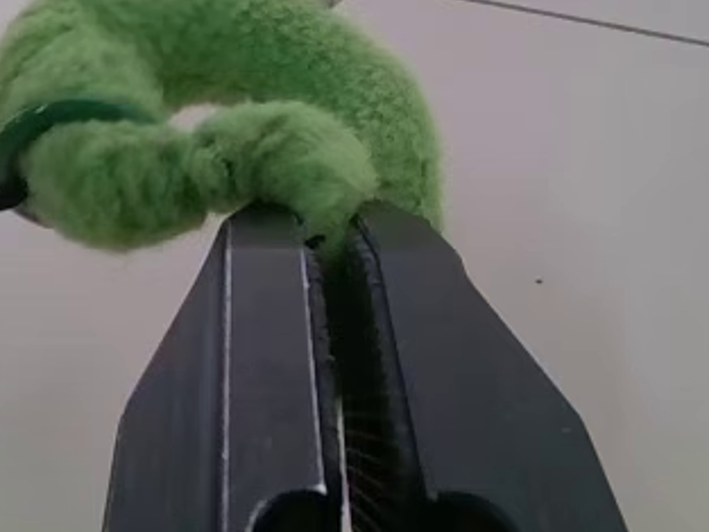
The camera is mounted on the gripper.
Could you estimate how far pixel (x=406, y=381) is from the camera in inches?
About 2.7 inches from the camera.

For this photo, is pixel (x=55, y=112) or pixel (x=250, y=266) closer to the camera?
Pixel (x=250, y=266) is closest.

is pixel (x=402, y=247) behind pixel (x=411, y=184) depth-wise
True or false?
false

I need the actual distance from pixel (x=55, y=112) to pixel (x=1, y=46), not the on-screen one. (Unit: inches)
Straight line: 0.7 inches.

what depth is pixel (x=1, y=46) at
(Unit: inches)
It's roughly 4.1 inches from the lens.

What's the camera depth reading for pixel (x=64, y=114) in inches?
I'd say 3.8 inches.

